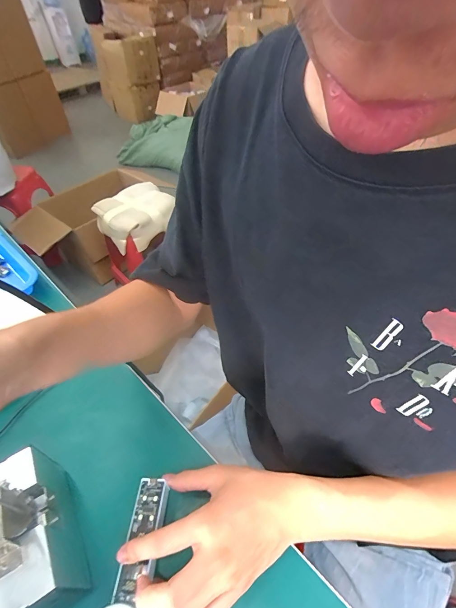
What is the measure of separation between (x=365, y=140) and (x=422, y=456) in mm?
258

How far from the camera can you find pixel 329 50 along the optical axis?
8.1 centimetres

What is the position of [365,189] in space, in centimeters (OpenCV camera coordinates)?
(7.9, -6.6, 18.0)

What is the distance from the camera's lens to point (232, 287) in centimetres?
34.1

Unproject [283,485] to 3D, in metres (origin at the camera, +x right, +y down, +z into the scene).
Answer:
(0.053, 0.174, 0.299)

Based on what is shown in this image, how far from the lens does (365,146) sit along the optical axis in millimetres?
97

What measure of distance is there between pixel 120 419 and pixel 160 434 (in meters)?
0.05

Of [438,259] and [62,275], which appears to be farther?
[62,275]

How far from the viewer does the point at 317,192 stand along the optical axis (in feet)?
0.67

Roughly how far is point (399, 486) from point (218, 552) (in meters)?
0.17

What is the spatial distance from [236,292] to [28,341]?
0.647ft

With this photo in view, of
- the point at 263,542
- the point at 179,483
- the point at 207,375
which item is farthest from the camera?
the point at 207,375

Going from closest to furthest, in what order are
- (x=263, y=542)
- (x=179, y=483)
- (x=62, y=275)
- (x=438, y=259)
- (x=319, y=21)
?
(x=319, y=21) < (x=438, y=259) < (x=263, y=542) < (x=179, y=483) < (x=62, y=275)

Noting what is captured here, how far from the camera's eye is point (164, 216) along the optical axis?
132.7cm

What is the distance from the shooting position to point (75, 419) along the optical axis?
0.38 m

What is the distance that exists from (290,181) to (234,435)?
44.4 cm

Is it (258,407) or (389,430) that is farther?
(258,407)

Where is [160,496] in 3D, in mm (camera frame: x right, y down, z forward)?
(-67, 191, 309)

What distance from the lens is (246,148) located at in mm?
256

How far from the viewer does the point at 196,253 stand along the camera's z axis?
1.094ft

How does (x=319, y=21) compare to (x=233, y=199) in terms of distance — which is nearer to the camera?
(x=319, y=21)

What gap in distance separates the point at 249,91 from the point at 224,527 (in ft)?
1.18

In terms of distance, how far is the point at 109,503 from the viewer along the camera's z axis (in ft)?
1.16
